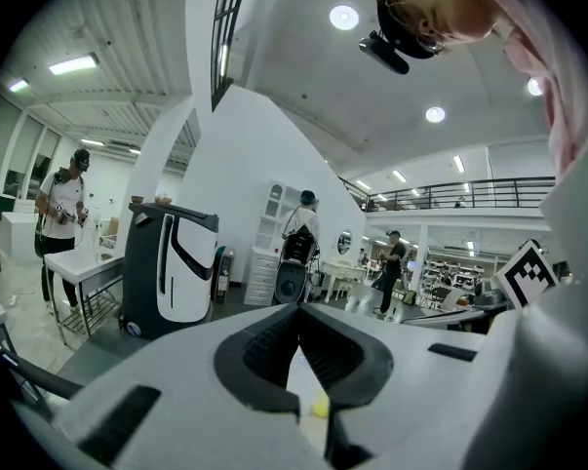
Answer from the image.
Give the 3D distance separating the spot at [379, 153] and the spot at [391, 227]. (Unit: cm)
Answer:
356.1 centimeters
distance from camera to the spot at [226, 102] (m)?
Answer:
1.982 meters
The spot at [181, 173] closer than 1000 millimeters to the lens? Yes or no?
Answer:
no
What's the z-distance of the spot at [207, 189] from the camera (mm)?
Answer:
2023 millimeters
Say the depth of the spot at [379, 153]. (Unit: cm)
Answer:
564.7 centimeters
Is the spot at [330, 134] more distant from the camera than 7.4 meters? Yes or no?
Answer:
no
